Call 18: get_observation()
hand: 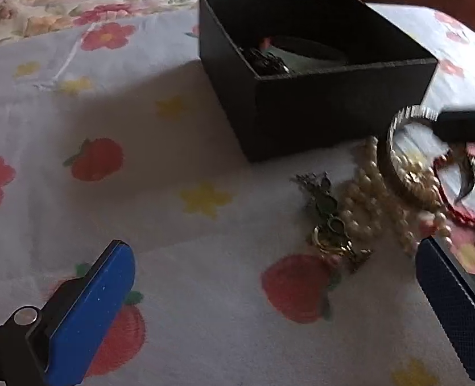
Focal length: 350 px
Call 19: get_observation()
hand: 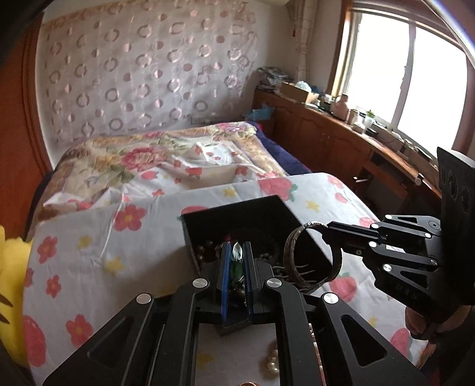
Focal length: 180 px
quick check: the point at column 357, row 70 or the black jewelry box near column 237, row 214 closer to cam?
The black jewelry box near column 237, row 214.

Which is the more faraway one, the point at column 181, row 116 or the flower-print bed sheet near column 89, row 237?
The point at column 181, row 116.

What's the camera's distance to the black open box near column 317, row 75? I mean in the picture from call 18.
16.0 cm.

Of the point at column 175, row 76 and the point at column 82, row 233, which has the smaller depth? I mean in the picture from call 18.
The point at column 82, row 233.

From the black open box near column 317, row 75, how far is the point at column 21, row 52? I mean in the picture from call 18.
28.7 cm.

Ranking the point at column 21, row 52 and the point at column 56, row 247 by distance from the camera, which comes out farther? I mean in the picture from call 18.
The point at column 21, row 52.

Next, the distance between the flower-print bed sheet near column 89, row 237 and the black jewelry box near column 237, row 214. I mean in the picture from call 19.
22.3 cm.

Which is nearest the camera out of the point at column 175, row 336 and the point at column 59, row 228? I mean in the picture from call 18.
The point at column 175, row 336.

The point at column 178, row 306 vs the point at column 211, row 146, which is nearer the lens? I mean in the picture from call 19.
The point at column 178, row 306.

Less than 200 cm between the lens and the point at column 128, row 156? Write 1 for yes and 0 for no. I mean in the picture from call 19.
1

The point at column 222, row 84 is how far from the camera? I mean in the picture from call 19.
166.8 cm.

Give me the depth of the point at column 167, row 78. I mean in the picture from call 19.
139.4 cm.

